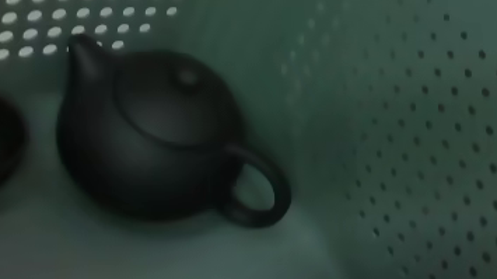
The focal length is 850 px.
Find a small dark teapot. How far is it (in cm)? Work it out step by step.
Position in the image: (150, 124)
Edges: (59, 116), (263, 156)
Size in pixels = sqrt((263 - 59)^2 + (156 - 116)^2) = 208 px
Physical size ≈ 8.9 cm
Depth = focal length * physical size / size in pixels = 850 * 8.9 / 208 = 36.4 cm
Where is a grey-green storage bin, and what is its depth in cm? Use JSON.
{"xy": [496, 194], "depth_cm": 32.2}
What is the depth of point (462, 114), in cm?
32.8
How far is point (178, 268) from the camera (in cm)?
35.9
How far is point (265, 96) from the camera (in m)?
0.424
